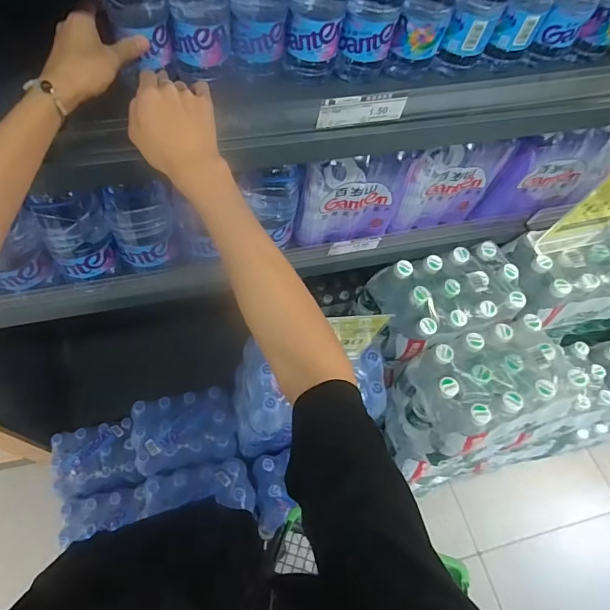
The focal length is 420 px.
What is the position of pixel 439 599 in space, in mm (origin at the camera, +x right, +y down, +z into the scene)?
(78, 175, 262)

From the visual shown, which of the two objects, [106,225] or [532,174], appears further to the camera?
[532,174]

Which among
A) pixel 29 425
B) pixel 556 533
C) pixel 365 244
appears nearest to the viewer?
pixel 365 244

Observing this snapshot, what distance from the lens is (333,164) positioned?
649 millimetres

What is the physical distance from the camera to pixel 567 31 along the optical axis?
0.608m

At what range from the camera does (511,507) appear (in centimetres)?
159.9

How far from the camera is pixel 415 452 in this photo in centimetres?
89.2

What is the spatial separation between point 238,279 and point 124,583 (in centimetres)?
28.7

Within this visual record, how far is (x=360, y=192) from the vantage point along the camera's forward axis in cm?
71.0

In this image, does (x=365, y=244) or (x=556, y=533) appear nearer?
(x=365, y=244)

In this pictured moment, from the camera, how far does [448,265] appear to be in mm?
848

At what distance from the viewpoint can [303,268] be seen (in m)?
0.824

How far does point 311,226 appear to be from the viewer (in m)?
0.760

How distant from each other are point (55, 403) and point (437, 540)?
148.3 cm

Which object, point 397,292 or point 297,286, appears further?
point 397,292

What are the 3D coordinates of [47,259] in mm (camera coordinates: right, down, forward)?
(-417, -74, 640)

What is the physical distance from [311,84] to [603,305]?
0.748 m

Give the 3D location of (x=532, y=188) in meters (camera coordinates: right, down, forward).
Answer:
(0.410, -0.215, 0.821)

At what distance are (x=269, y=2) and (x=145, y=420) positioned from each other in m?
0.955

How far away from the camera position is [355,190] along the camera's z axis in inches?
27.75

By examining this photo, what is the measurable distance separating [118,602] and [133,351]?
1466 mm

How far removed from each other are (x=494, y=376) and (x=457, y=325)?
10.4cm

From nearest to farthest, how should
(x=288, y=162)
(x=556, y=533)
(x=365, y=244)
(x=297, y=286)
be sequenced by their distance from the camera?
(x=297, y=286) < (x=288, y=162) < (x=365, y=244) < (x=556, y=533)
